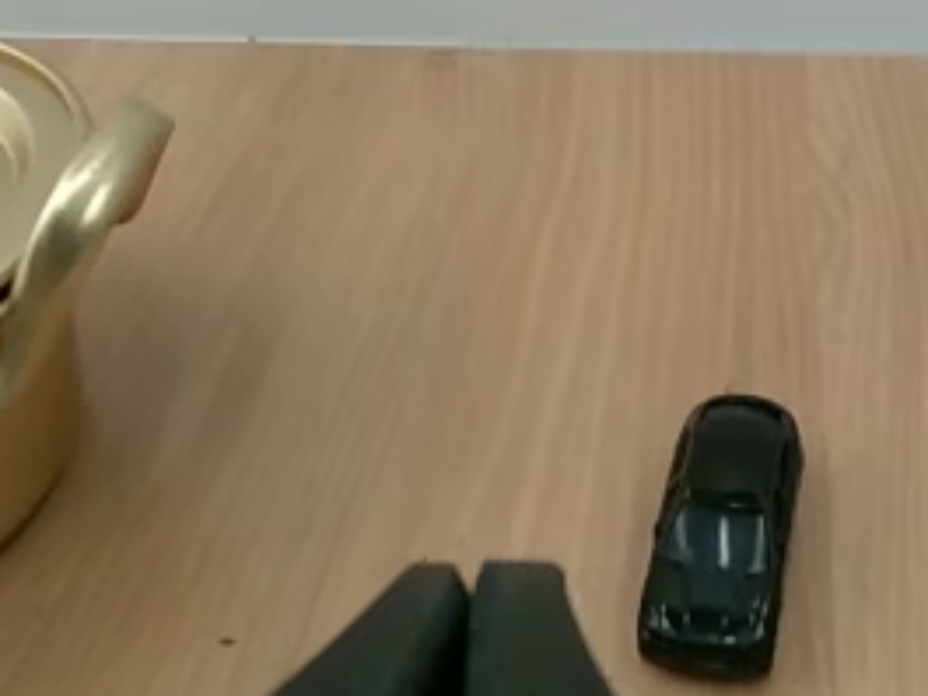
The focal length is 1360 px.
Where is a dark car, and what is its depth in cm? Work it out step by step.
Position in the image: (737, 466)
Edge pixels: (656, 525), (787, 544)
Apparent size = √((787 − 656)² + (544 − 525)²) = 132 px
Actual size ≈ 2.7 cm
Distance from the camera = focal length × actual size ÷ apparent size = 1360 × 2.7 ÷ 132 = 27.8 cm
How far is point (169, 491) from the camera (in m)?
0.310
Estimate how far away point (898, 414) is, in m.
0.329
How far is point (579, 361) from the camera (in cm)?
34.7
